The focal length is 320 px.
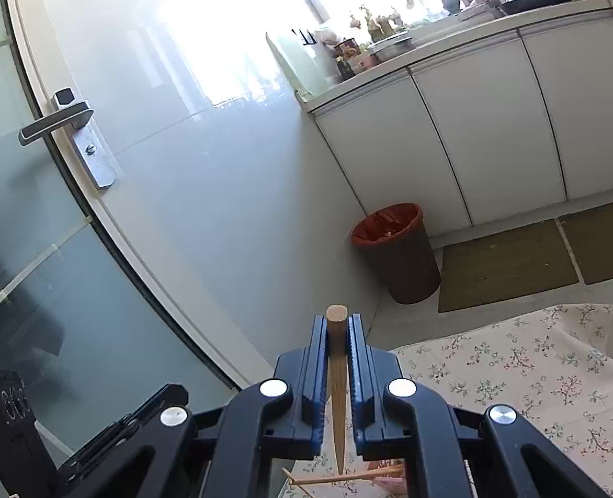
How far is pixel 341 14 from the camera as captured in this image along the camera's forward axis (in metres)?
1.38

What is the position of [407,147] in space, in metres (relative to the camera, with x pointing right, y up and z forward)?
(0.354, 0.364, 1.069)

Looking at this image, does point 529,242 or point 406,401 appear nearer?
point 406,401

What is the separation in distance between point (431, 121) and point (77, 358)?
112.7cm

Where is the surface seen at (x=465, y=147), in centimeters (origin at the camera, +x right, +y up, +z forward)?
(54.3, 35.2, 97.6)

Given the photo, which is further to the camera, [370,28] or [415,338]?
[370,28]

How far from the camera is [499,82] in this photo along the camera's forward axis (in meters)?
0.79

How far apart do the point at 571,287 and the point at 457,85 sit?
0.74 meters

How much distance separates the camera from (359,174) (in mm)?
1217

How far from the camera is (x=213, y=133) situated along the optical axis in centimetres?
75.5

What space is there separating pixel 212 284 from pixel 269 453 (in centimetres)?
63.4

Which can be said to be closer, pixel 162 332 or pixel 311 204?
pixel 162 332

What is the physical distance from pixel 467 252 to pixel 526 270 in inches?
11.16

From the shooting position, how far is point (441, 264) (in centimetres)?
119.4

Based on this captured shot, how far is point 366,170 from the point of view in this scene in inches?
46.86

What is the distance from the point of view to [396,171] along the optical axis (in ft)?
3.75

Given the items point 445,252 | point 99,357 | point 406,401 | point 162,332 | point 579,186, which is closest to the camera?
point 406,401

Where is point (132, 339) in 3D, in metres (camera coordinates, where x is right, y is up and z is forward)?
(-0.255, -0.129, 0.407)

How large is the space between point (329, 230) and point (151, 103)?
68.3 centimetres

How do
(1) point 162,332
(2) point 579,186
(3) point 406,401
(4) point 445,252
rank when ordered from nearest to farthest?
(3) point 406,401 < (1) point 162,332 < (2) point 579,186 < (4) point 445,252

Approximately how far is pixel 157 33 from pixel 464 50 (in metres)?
0.90

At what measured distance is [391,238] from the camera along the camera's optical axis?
3.205 ft

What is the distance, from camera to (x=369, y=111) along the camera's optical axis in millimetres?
1048
